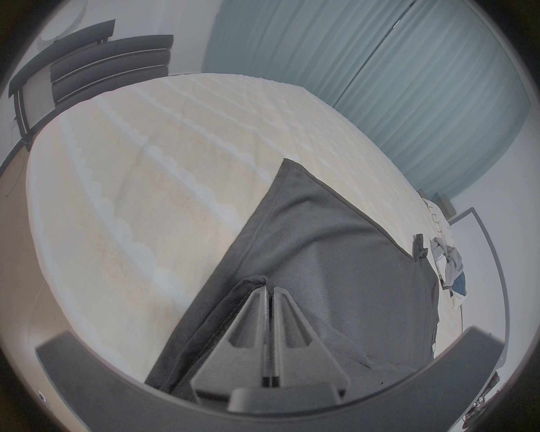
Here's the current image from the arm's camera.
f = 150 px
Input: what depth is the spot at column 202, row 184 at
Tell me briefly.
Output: Depth: 0.137 metres.
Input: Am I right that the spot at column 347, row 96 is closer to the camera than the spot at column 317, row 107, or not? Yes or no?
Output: no
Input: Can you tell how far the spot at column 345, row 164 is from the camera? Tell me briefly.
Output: The depth is 0.321 metres.
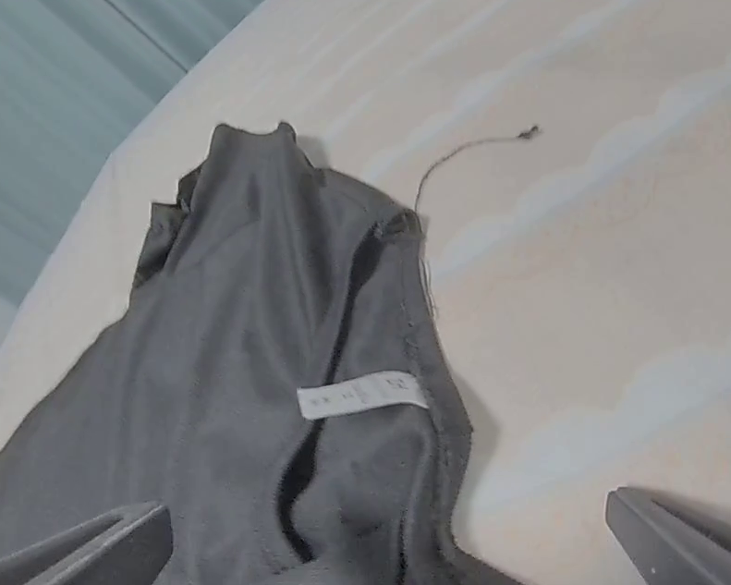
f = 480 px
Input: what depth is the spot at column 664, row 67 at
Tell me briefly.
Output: Depth: 0.139 metres.
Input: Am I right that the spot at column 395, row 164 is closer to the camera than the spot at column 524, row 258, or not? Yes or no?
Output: no
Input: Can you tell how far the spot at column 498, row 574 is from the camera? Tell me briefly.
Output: The depth is 0.097 metres.
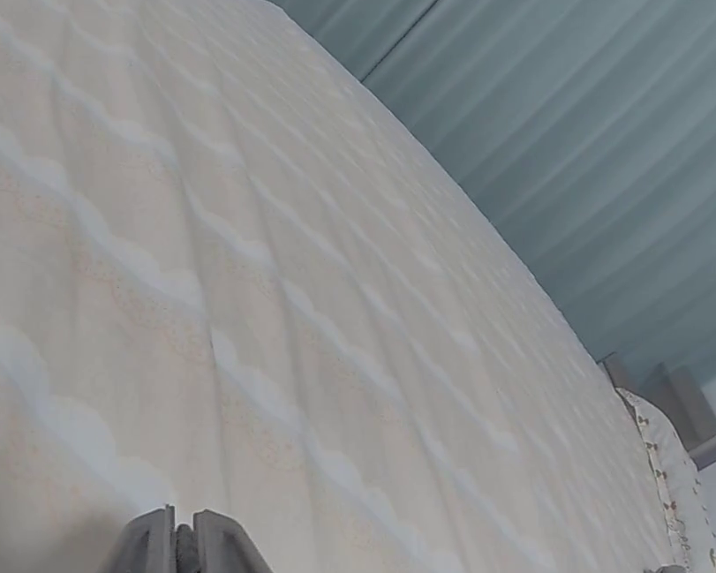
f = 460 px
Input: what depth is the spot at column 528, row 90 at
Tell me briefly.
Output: Depth: 1.329 metres.
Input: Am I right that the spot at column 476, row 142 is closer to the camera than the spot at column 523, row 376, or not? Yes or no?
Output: no
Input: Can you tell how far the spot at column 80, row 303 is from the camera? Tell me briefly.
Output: The depth is 0.143 metres.
